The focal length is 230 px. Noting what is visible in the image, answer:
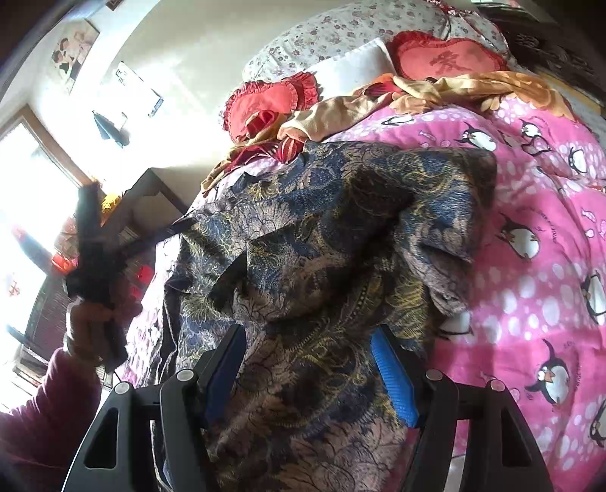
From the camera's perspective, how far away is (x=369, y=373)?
0.161m

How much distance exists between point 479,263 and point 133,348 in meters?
0.579

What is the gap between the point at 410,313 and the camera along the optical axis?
0.161 m

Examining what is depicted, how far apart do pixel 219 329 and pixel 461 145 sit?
0.375 meters

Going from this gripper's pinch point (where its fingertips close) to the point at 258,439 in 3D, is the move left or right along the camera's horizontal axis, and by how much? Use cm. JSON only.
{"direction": "left", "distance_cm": 4.4}

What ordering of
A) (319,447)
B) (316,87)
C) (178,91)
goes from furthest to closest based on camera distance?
1. (178,91)
2. (316,87)
3. (319,447)

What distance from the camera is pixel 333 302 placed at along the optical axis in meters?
0.210

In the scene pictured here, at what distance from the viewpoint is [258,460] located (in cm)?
15.6

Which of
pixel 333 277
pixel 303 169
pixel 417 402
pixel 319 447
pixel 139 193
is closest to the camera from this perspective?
pixel 417 402

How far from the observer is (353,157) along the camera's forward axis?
0.246 meters

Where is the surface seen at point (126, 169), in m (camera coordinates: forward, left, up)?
(1.436, 1.545, 0.857)

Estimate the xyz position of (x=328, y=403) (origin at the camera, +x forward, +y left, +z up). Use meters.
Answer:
(0.162, -0.019, -0.107)

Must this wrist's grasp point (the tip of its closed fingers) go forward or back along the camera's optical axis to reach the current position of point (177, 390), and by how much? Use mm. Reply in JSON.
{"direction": "back", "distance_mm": 67}

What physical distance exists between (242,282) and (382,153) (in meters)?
0.207

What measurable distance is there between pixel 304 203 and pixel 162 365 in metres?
0.330

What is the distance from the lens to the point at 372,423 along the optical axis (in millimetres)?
138

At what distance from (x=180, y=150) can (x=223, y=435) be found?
5.616 feet

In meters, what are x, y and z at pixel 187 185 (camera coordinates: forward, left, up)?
(1.574, 0.922, 0.651)

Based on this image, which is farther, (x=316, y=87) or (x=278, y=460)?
(x=316, y=87)

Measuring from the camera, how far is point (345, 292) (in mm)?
207

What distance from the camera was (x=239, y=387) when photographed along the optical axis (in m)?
0.214

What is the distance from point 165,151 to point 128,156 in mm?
428

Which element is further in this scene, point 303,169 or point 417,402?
point 303,169

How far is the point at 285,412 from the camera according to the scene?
175mm

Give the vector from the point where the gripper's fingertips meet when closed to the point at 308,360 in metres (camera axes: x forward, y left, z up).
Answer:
(0.061, -0.002, -0.043)

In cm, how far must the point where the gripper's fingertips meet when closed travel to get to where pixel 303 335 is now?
8.7

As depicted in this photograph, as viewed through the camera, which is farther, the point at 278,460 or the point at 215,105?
the point at 215,105
